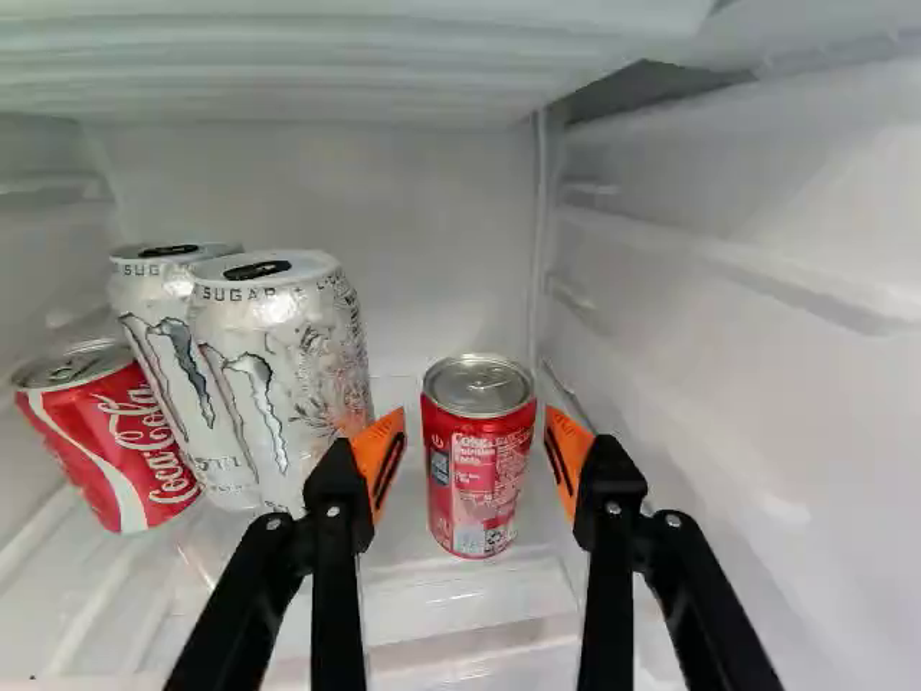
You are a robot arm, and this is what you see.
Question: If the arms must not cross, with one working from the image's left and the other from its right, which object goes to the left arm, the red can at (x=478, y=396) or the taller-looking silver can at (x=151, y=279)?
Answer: the taller-looking silver can

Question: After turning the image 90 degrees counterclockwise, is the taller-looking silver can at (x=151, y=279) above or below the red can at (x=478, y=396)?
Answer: below

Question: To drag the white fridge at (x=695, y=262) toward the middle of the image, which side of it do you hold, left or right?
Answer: left

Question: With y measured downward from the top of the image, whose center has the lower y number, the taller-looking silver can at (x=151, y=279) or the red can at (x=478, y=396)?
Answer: the taller-looking silver can

